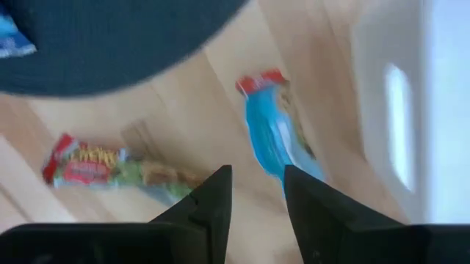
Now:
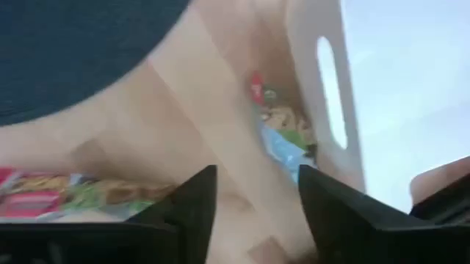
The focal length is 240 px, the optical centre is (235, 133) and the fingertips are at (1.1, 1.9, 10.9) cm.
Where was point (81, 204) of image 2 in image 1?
[127, 179]
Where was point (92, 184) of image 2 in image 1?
[137, 162]
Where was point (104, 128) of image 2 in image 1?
[154, 111]
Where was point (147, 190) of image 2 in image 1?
[184, 176]
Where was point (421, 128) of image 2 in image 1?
out of view
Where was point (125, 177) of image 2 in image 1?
[166, 160]
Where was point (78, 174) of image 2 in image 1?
[126, 150]
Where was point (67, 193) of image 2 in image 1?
[115, 167]
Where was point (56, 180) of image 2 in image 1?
[106, 153]
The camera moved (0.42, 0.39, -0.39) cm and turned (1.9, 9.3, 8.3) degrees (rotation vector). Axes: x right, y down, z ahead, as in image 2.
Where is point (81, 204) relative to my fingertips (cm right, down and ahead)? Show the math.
In image 1: (127, 179)
Lens distortion: small
Without the rotation = (127, 179) rotated by (-1.9, -9.3, -8.3) degrees = (84, 212)
Parallax in y = 212 − 204 = 8 px, too small to triangulate
Estimated depth ≈ 16.3 cm
Right of the camera ≈ -10.6 cm
Down from the camera ≈ 4.9 cm
Offset = (right, down, depth) − fingertips = (-10.6, 4.9, 16.3) − (1.1, 1.9, 10.9) = (-11.7, 3.0, 5.4) cm
Between the fingers? no
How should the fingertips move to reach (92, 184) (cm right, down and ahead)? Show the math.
In image 1: (137, 162)
Lens distortion: small
Without the rotation = (137, 162) rotated by (-1.9, -9.3, -8.3) degrees = (94, 191)
Parallax in y = 191 − 184 = 7 px, too small to triangulate
Estimated depth ≈ 16.7 cm
Right of the camera = (x − centre x) × depth / focal length = (92 − 235) × 16.7 / 240 = -10.0 cm
Down from the camera = (y − centre y) × depth / focal length = (184 − 133) × 16.7 / 240 = 3.5 cm
Offset = (right, down, depth) − fingertips = (-10.0, 3.5, 16.7) − (1.1, 1.9, 10.9) = (-11.1, 1.6, 5.8) cm
Between the fingers? no
